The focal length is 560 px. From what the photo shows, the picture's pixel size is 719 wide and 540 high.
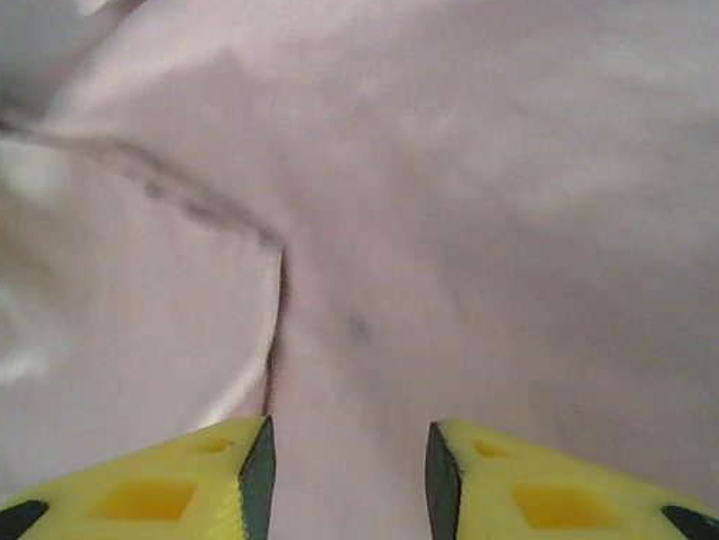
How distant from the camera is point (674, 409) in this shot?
0.104m

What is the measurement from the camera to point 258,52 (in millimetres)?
143

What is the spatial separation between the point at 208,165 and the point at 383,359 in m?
0.074

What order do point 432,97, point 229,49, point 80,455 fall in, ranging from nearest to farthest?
point 432,97, point 229,49, point 80,455

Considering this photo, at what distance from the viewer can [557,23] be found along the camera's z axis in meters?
0.105

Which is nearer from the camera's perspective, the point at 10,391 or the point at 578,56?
the point at 578,56

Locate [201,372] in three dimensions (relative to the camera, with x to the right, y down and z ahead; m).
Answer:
(-0.048, 0.031, 0.170)

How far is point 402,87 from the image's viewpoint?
12.3 cm

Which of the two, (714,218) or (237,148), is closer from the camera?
(714,218)

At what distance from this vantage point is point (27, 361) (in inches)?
8.87

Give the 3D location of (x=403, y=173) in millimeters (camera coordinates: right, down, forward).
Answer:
(10, -22, 126)

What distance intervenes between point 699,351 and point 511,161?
0.048m

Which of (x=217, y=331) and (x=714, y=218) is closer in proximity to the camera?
(x=714, y=218)

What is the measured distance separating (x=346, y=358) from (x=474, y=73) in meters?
0.073

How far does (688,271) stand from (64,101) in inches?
7.67

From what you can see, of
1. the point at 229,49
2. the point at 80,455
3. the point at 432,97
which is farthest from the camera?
the point at 80,455

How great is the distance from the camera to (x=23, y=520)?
6.1 centimetres

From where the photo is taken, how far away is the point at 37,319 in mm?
218

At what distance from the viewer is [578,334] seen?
11.1cm

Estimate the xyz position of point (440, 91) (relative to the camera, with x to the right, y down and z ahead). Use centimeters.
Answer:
(1.7, -3.8, 11.9)

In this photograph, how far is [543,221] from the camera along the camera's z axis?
0.366 feet

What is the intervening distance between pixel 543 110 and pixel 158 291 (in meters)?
0.126

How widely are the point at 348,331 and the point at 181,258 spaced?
0.061 meters
